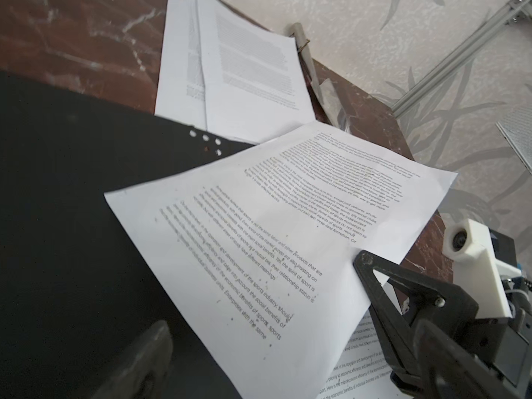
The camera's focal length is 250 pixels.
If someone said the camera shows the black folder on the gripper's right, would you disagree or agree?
disagree

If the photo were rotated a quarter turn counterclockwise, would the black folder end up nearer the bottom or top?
bottom

